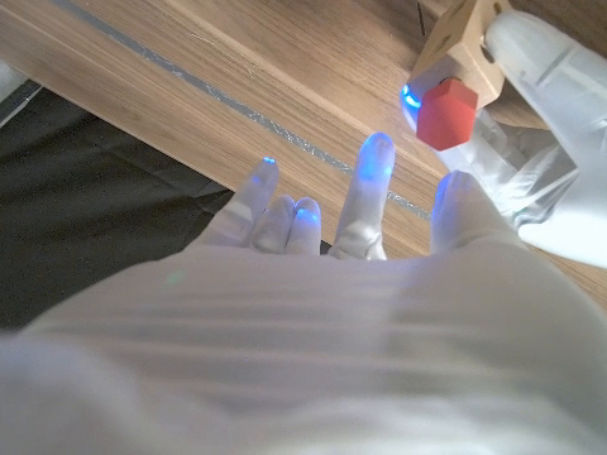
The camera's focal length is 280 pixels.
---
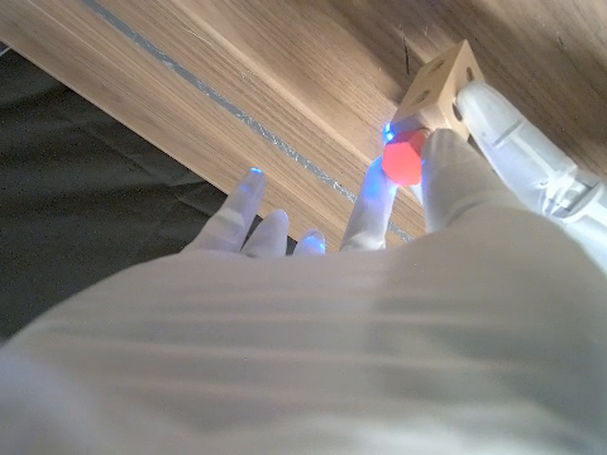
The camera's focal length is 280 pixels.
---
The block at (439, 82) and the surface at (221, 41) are 226 millimeters apart.
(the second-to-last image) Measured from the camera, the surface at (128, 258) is 540 millimeters away.
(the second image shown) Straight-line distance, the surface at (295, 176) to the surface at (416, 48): 241 millimeters.
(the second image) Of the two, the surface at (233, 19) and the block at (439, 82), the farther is the surface at (233, 19).
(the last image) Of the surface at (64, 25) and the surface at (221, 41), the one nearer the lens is the surface at (221, 41).
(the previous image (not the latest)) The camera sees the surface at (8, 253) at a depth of 500 millimeters.
